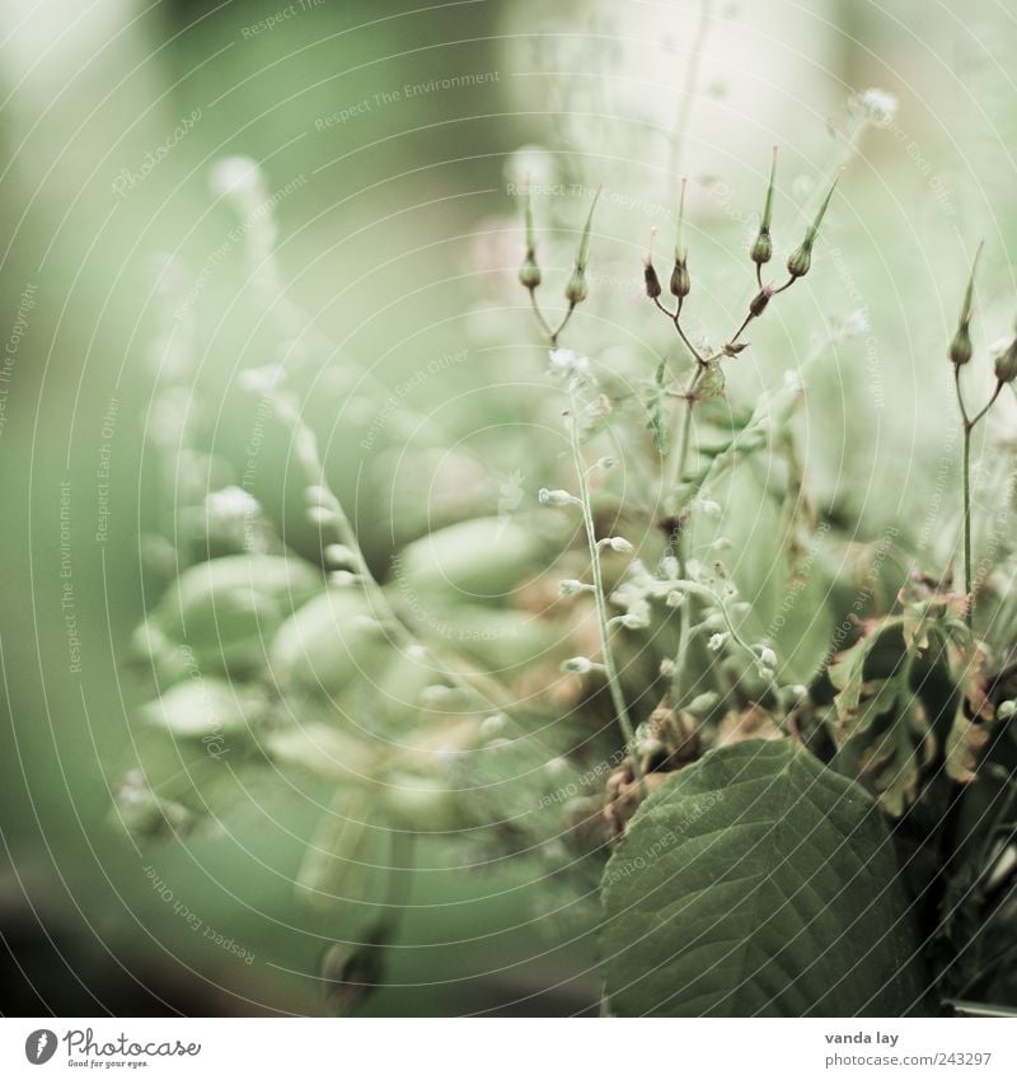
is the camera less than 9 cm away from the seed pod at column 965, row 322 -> No
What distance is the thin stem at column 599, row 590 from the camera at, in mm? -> Depth: 219 mm.
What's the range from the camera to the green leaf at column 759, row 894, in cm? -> Around 22.0 cm.
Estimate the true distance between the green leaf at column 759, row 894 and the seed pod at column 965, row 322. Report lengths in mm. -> It's about 93 mm.
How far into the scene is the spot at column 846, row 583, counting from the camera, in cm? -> Somewhere near 22.4 cm.
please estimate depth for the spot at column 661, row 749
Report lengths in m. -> About 0.222 m.
